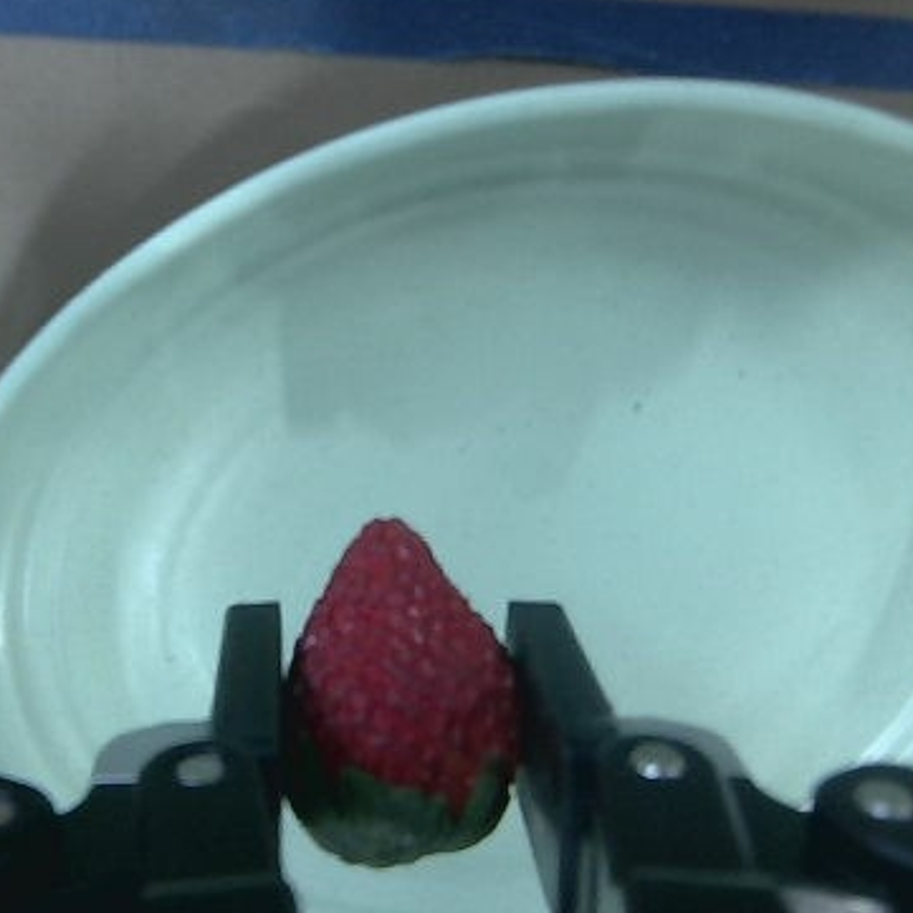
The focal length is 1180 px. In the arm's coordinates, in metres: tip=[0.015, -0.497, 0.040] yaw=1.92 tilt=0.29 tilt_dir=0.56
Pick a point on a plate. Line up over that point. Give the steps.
Plate: pixel (724, 367)
Spot straight below the gripper: (398, 669)
Gap right in the picture ≈ 0.050 m
Gap up in the picture ≈ 0.029 m
Picture right, in the arm's axes = (cos(yaw), sin(yaw)) = (cos(1.92), sin(1.92)) = (-0.342, 0.940)
Picture up, in the arm's axes = (-sin(yaw), cos(yaw)) = (-0.940, -0.342)
Move = gap right × picture right + gap up × picture up = 0.050 × (-0.342, 0.940) + 0.029 × (-0.940, -0.342) = (-0.044, 0.037) m
Goal = tip + move = (0.015, -0.497) + (-0.044, 0.037) = (-0.029, -0.460) m
Length of the move = √((-0.044)² + 0.037²) = 0.057 m
Lined up already (within 0.02 m)? 0.057 ≥ 0.02, so no
